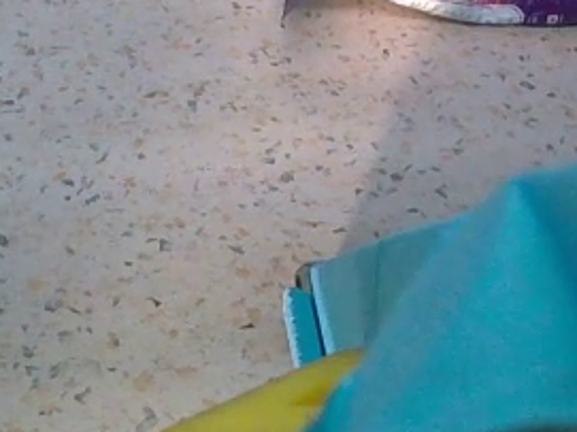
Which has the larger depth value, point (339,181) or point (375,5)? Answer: point (375,5)
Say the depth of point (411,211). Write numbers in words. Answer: twenty-one centimetres
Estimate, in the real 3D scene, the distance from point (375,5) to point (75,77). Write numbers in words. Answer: ten centimetres
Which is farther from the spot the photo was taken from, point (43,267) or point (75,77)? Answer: point (75,77)
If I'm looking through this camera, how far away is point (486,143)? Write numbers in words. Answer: twenty-three centimetres
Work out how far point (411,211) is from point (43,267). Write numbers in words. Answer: nine centimetres
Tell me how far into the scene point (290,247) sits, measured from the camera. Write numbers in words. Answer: twenty centimetres
